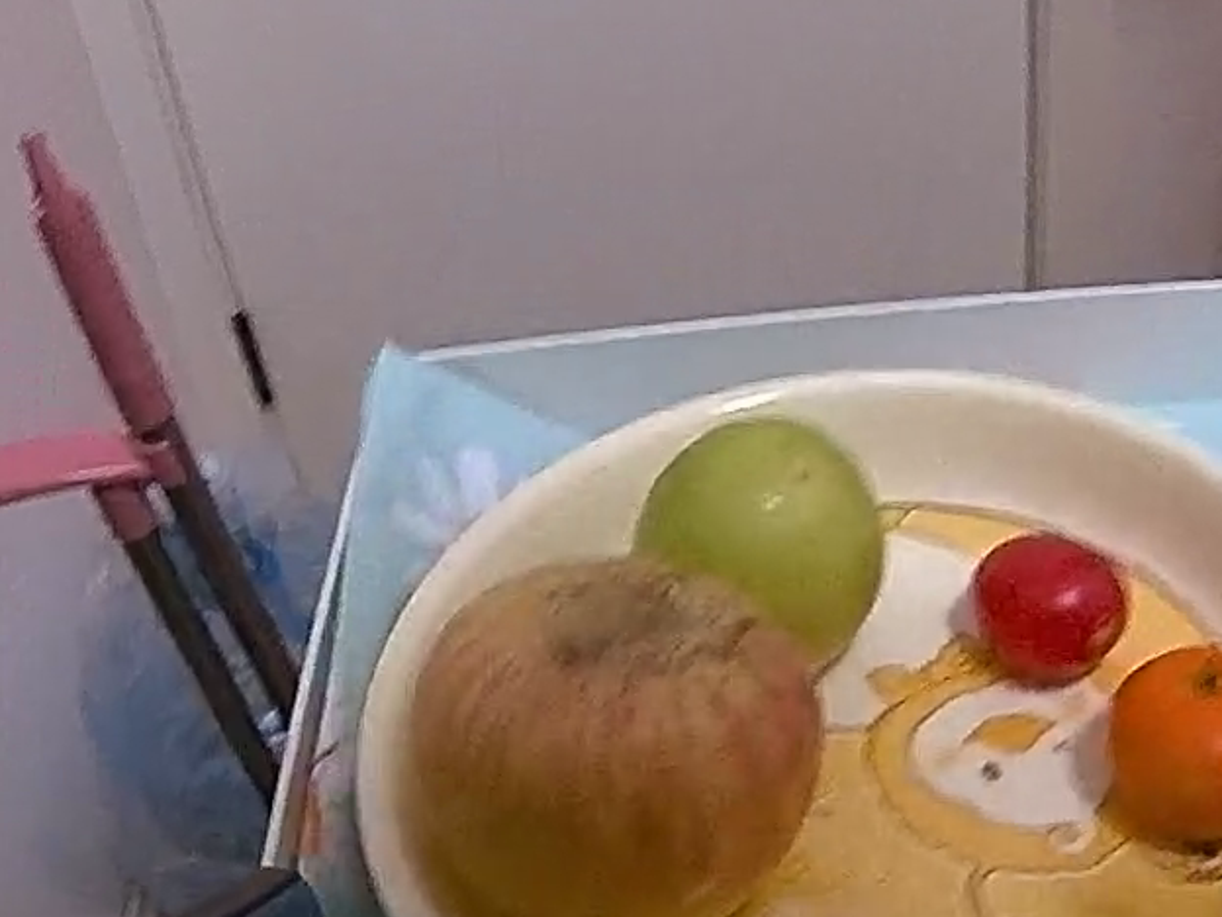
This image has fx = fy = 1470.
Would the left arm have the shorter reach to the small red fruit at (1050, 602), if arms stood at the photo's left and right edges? no
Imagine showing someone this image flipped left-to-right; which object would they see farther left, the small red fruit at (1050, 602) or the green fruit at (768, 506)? the small red fruit
